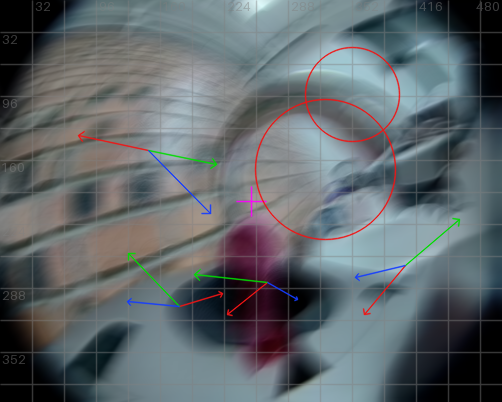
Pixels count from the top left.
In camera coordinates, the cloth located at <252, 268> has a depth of 82 mm.
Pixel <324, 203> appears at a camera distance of 808 mm.
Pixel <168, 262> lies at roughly 118 mm from the camera.
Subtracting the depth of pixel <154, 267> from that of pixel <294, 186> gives 390 mm.
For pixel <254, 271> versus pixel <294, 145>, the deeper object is pixel <294, 145>.
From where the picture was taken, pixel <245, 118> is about 70 mm away.
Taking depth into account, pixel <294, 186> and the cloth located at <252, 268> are 464 mm apart.
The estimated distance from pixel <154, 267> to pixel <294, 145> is 1033 mm.
